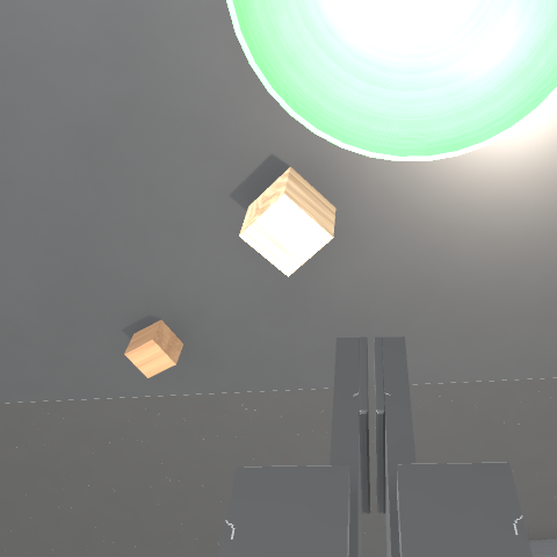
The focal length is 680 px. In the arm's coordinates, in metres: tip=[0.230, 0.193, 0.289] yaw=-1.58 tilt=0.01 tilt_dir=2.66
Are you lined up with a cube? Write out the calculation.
Cube: at (289, 222)
Where the gripper would land: (367, 17)
Error right in the picture ≈ -0.048 m
Error up in the picture ≈ -0.108 m
Picture right, in the arm's axes = (cos(yaw), sin(yaw)) = (cos(-1.58), sin(-1.58)) = (-0.009, -1.000)
Picture up, in the arm's axes = (-sin(yaw), cos(yaw)) = (1.000, -0.009)
Move = error right * picture right + error up * picture up = -0.048 * (-0.009, -1.000) + (-0.108) * (1.000, -0.009) = (-0.108, 0.049) m
Target = tip + move = (0.230, 0.193) + (-0.108, 0.049) = (0.122, 0.242) m
Length of the move = sqrt((-0.108)^2 + 0.049^2) = 0.119 m
Lined up (within 0.02 m)? 0.119 >= 0.02, so no
